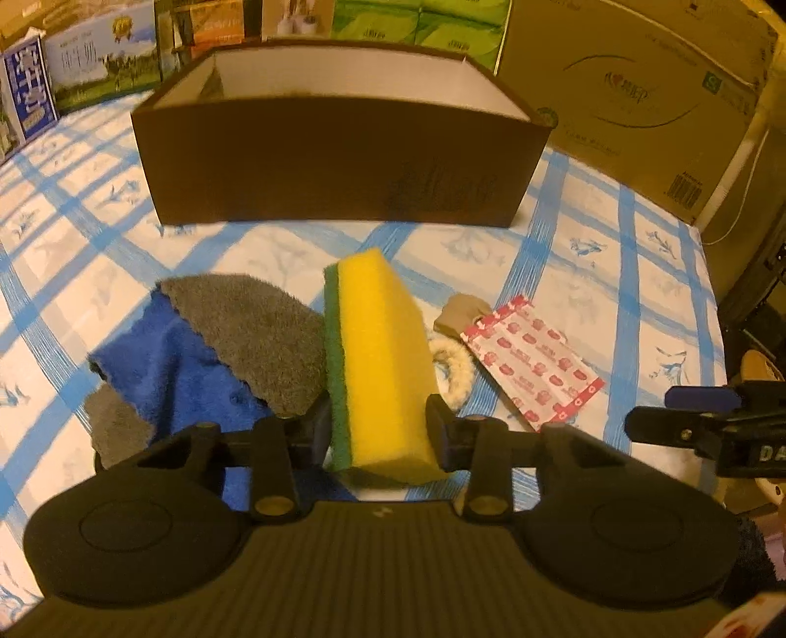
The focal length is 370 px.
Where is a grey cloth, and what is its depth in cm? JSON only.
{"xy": [268, 337], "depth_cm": 19.1}
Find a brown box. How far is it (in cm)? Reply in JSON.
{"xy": [276, 129], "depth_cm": 23.8}
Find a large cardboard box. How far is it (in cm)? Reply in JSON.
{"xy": [634, 102], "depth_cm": 37.3}
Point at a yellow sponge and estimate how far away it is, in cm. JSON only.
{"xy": [388, 368], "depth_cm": 14.5}
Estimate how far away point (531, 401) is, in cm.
21.0
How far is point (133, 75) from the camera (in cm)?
49.4
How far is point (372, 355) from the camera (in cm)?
15.1
